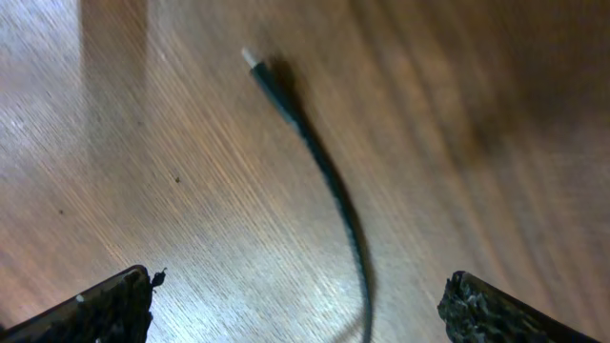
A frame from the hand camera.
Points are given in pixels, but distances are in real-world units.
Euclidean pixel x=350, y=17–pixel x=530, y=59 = 6.2 centimeters.
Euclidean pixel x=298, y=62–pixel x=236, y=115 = 3.5 centimeters.
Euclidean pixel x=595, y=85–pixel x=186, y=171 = 16.1 centimeters.
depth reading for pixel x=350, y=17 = 11.0 centimeters.
